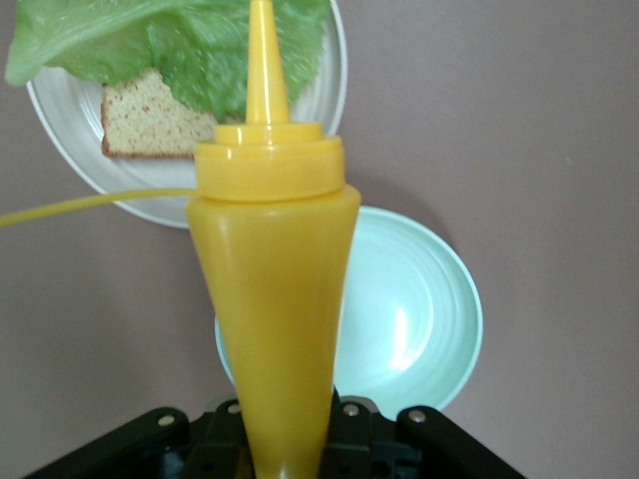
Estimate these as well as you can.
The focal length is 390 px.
> Compute the norm of the vector from the beige plate at [328, 89] to the yellow squeeze bottle at [274, 280].
A) 40.3 cm
B) 8.5 cm
C) 18.5 cm
C
> Determine the distance from the point at [269, 353] to the lettuce at [190, 45].
A) 9.9 cm
B) 19.8 cm
B
> Please tell me the depth of the yellow squeeze bottle at [274, 280] as seen from the camera.
A) 3.2 cm
B) 9.1 cm
C) 5.3 cm
D) 15.3 cm
B
> Given the point at [88, 438] and the beige plate at [328, 89], return the one closer to the camera.
A) the point at [88, 438]
B) the beige plate at [328, 89]
B
> Give me the depth of the lettuce at [190, 45].
A) 37.2 cm
B) 7.8 cm
C) 22.1 cm
D) 13.1 cm
C
> I need to know if the bread at [146, 125] is closer than 10 cm to the camera.
A) No
B) Yes
A
